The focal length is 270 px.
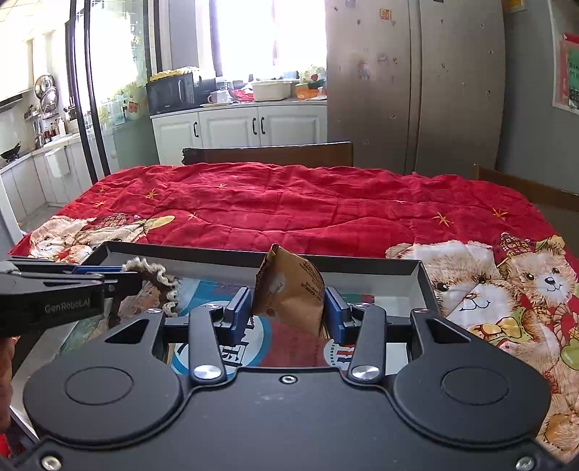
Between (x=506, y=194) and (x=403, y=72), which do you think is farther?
(x=403, y=72)

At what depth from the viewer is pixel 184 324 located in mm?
85

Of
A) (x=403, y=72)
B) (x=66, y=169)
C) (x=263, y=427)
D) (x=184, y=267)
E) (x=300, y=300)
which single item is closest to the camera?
(x=263, y=427)

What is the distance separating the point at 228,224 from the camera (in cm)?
34.2

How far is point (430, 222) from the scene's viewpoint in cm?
31.8

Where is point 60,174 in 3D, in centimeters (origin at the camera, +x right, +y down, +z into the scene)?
(-233.7, -54.5, 200.0)

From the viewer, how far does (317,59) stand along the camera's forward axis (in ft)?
5.59

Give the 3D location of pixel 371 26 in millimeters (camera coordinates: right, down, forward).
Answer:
(374, -896, 911)

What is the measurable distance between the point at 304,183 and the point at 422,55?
40.82 inches

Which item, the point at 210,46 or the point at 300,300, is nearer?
the point at 300,300

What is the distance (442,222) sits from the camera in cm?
31.6

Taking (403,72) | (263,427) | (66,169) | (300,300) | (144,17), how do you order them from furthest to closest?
1. (66,169)
2. (144,17)
3. (403,72)
4. (300,300)
5. (263,427)

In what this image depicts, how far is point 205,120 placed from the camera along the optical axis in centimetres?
170.6

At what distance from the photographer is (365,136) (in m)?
1.19

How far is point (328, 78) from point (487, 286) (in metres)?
1.16

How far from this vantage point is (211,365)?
0.06 metres

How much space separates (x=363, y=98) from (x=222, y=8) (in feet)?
5.27

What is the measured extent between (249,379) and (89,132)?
6.570 ft

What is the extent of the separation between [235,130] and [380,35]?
1.10 metres

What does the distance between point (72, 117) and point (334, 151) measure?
143.21 inches

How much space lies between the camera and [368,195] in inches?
15.54

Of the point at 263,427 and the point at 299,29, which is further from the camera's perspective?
the point at 299,29

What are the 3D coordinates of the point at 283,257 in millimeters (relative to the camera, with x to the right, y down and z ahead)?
(-2, 13, 122)
